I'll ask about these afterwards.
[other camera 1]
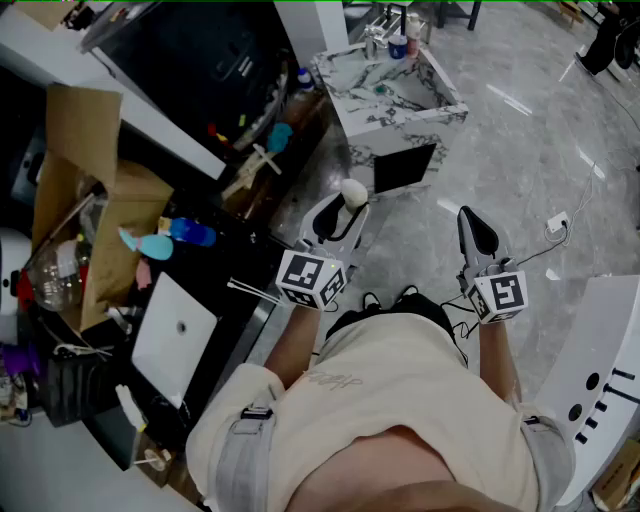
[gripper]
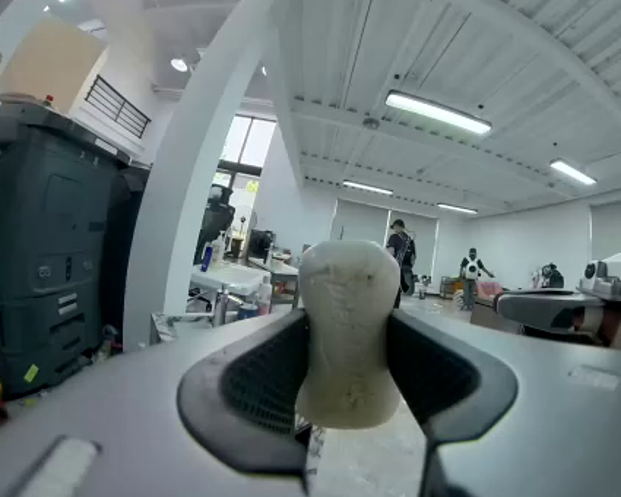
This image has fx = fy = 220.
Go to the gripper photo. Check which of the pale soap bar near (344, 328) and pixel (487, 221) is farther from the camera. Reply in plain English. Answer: That would be pixel (487, 221).
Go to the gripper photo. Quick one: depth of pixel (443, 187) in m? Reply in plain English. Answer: Around 4.39 meters.
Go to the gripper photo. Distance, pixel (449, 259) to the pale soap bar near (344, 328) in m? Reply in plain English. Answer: approx 7.03 meters
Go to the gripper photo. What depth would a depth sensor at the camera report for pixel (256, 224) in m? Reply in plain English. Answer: 5.91 meters.
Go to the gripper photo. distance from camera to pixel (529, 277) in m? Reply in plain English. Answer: Around 3.88 meters.
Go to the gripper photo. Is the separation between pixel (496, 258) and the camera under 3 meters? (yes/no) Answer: No.
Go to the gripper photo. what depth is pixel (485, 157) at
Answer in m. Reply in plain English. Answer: Maybe 2.44 meters.
